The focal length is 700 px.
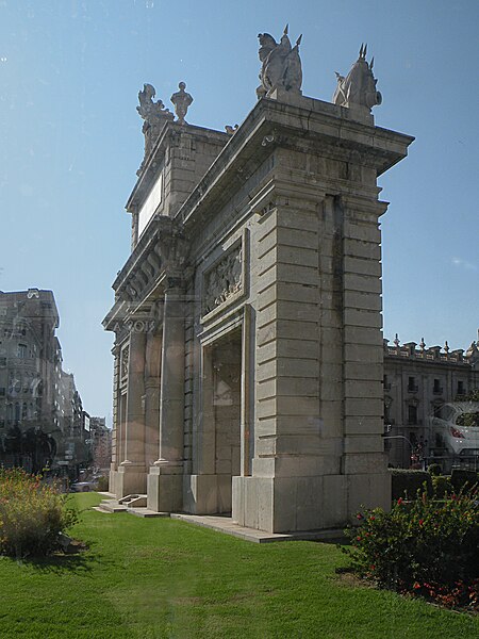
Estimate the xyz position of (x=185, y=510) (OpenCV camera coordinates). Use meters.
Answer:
(-1.48, 5.25, 19.16)

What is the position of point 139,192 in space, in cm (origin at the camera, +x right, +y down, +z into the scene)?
(-401, -512, 2806)

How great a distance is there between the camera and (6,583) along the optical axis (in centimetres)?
899

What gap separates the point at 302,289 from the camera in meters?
13.8

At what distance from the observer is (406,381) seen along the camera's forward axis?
67812 millimetres

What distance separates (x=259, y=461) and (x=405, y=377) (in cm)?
5664

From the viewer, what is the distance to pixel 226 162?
632 inches

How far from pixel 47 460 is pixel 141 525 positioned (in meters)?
48.0

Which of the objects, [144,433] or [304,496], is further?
[144,433]

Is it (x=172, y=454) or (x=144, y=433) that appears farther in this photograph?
(x=144, y=433)

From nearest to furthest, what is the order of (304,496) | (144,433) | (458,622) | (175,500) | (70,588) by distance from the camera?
1. (458,622)
2. (70,588)
3. (304,496)
4. (175,500)
5. (144,433)

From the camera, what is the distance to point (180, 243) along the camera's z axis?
2092 cm

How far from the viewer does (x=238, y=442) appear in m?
18.8

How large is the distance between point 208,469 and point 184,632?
11.7 metres

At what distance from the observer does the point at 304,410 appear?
528 inches

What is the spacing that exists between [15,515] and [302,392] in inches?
220

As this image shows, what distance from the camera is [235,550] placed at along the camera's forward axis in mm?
11125

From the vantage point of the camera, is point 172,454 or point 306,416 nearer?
point 306,416

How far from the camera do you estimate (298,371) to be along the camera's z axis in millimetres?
13469

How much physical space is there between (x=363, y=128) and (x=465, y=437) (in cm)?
5292

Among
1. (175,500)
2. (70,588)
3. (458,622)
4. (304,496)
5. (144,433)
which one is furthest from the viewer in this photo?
(144,433)

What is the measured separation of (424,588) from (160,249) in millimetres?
14790

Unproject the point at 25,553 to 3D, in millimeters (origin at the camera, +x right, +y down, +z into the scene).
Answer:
(-3384, 3686, 11000)
